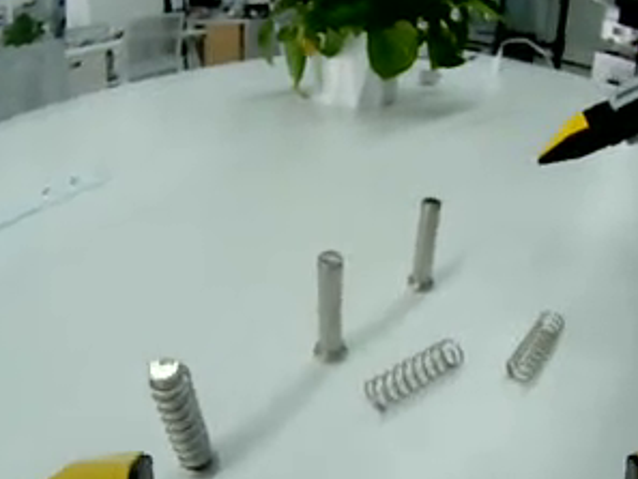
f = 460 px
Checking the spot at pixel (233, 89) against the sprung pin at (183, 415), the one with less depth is the sprung pin at (183, 415).
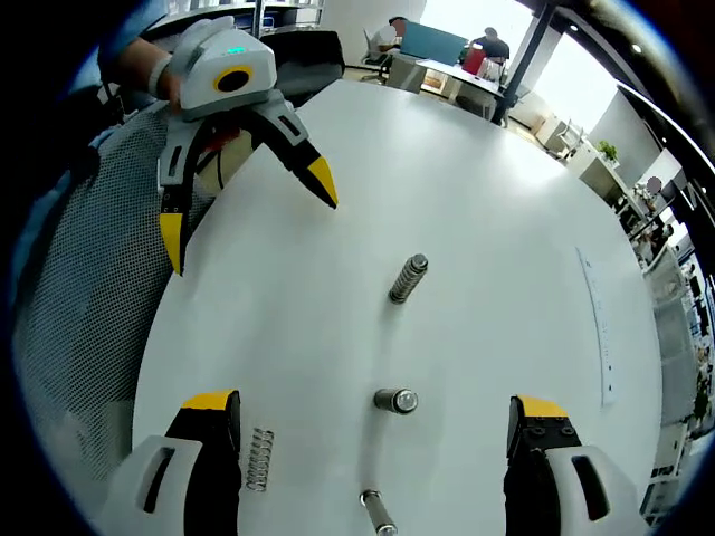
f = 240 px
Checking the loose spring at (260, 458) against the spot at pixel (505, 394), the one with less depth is the loose spring at (260, 458).
